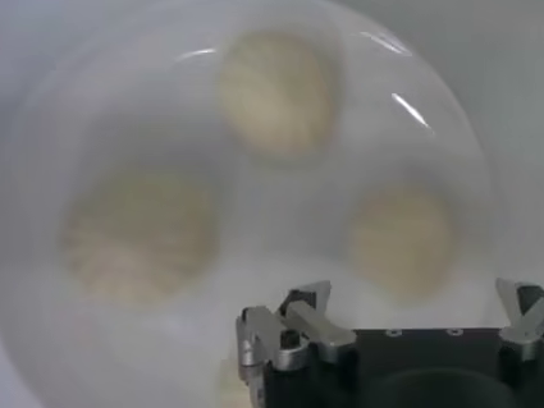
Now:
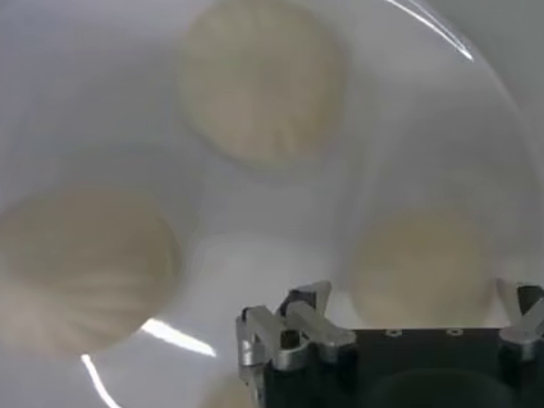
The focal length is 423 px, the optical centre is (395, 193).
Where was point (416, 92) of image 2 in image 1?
[388, 103]
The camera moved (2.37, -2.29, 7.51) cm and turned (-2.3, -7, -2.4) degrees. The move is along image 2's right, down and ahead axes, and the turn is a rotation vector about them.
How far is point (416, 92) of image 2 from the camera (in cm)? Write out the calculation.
In image 1: (388, 103)
Lens distortion: small
Corrected for the turn = (388, 103) rotated by (2.3, 7, 2.4) degrees = (444, 85)
Shift in x = 444 − 416 = 28 px
Pixels from centre = 444 − 395 = 49 px
Depth = (focal length × move right − pixels from centre × move ahead) / shift = (423 × 2.37 − 49 × 7.51) / 28 = (1002.51 − 367.99) / 28 = 634.52 / 28 = 22.7 cm
